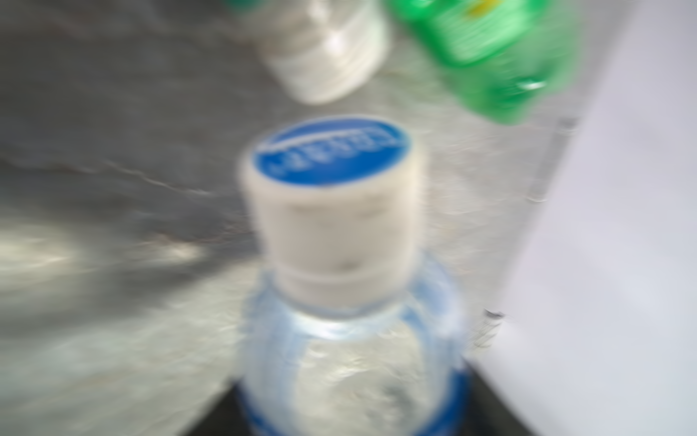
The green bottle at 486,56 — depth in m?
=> 0.106 m
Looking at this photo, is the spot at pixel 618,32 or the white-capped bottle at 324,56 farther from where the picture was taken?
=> the spot at pixel 618,32
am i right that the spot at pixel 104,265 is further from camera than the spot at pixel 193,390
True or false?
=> false
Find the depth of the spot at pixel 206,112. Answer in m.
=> 0.088 m
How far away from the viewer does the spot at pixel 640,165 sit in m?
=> 0.401 m
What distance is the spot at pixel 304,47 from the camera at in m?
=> 0.069 m
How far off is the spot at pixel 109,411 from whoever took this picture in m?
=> 0.102 m
